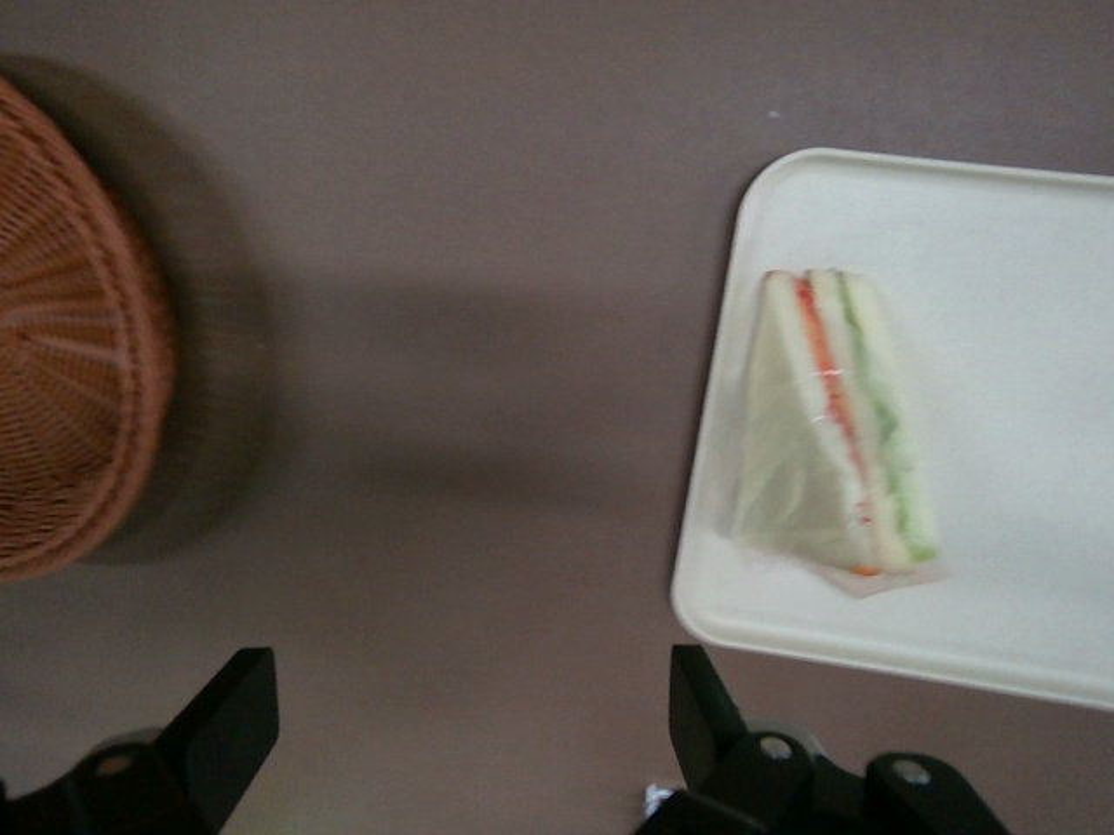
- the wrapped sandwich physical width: 8.1 cm
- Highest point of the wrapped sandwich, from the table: 2.7 cm
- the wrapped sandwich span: 15.5 cm
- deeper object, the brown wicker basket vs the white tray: the brown wicker basket
